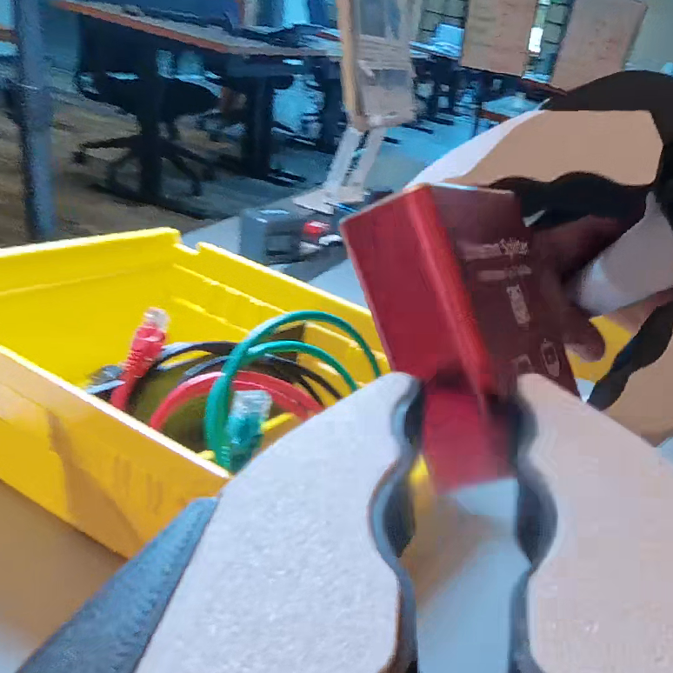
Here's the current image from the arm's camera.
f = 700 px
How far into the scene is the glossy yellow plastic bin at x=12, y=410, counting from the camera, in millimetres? 398
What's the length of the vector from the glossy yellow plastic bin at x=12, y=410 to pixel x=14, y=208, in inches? 121
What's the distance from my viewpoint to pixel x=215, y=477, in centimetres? 31
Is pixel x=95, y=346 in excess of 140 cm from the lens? no
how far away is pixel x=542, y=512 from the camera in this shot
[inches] 4
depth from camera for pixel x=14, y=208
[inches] 127
